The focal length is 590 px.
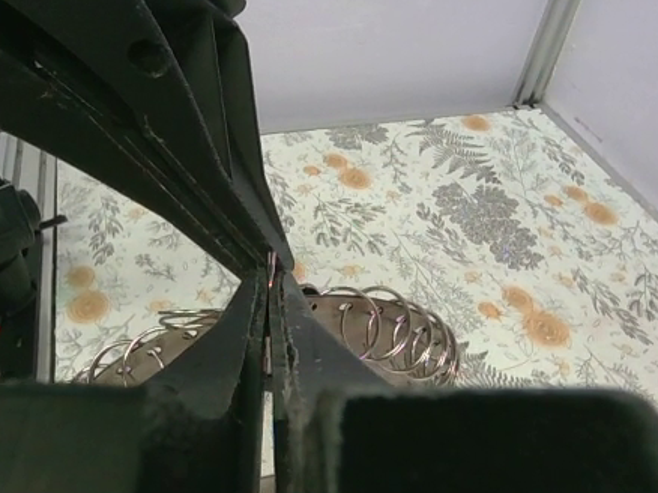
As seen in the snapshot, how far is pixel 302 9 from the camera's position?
2.472 feet

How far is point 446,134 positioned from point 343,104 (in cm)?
16.1

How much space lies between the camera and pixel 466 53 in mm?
885

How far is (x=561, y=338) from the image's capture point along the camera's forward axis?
60.4cm

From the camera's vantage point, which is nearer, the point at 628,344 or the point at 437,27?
the point at 628,344

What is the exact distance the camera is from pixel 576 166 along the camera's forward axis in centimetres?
82.1

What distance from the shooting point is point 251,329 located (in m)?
0.104

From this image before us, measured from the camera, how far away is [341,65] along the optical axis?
83.2 cm

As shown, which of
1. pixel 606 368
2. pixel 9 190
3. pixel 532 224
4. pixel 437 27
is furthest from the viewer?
pixel 437 27

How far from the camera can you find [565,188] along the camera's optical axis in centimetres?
78.2

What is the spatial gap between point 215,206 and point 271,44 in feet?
2.214

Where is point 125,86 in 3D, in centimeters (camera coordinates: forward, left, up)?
(12.5, 4.5, 3.6)

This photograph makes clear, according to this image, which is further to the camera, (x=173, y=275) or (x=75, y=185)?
(x=75, y=185)

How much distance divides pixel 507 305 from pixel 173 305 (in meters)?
0.339

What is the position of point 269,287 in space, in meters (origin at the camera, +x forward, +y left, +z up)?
(0.133, 0.014, -0.009)

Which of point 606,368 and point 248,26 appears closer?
point 606,368

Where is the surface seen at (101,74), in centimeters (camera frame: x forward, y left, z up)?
(12.1, 4.9, 3.7)

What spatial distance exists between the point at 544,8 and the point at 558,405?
95.8 cm

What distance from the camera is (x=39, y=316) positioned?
533 mm

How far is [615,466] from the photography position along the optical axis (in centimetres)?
3.4

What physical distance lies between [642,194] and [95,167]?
2.661ft

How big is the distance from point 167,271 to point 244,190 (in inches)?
18.12

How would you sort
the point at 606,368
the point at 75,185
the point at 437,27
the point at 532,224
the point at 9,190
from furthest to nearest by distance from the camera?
the point at 437,27
the point at 532,224
the point at 75,185
the point at 606,368
the point at 9,190
